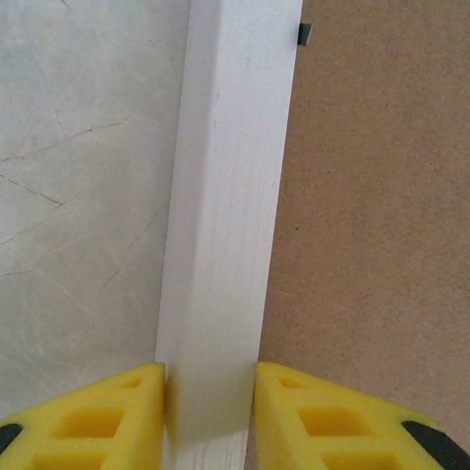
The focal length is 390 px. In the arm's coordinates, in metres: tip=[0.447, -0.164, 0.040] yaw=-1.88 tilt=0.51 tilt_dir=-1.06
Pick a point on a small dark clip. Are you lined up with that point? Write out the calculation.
Small dark clip: pixel (306, 33)
Going straight down, the gripper lands at: (210, 383)
Gap right in the picture ~ 0.017 m
Gap up in the picture ~ 0.079 m
Picture right, in the arm's axes = (cos(yaw), sin(yaw)) = (cos(-1.88), sin(-1.88)) = (-0.304, -0.953)
Picture up, in the arm's axes = (-sin(yaw), cos(yaw)) = (0.953, -0.304)
Move = gap right * picture right + gap up * picture up = 0.017 * (-0.304, -0.953) + 0.079 * (0.953, -0.304) = (0.070, -0.040) m
Target = tip + move = (0.447, -0.164) + (0.070, -0.040) = (0.517, -0.204) m
Length of the move = sqrt(0.070**2 + (-0.040)**2) = 0.081 m
Lined up (within 0.02 m)? 0.081 >= 0.02, so no
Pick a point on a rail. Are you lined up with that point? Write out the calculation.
Rail: pixel (232, 197)
Going straight down, the gripper lands at: (210, 383)
Gap right in the picture ~ 0.002 m
Gap up in the picture ~ 0.045 m
Picture right, in the arm's axes = (cos(yaw), sin(yaw)) = (cos(-1.88), sin(-1.88)) = (-0.304, -0.953)
Picture up, in the arm's axes = (-sin(yaw), cos(yaw)) = (0.953, -0.304)
Move = gap right * picture right + gap up * picture up = 0.002 * (-0.304, -0.953) + 0.045 * (0.953, -0.304) = (0.042, -0.016) m
Target = tip + move = (0.447, -0.164) + (0.042, -0.016) = (0.489, -0.180) m
Length of the move = sqrt(0.042**2 + (-0.016)**2) = 0.045 m
Lined up (within 0.02 m)? 0.045 >= 0.02, so no
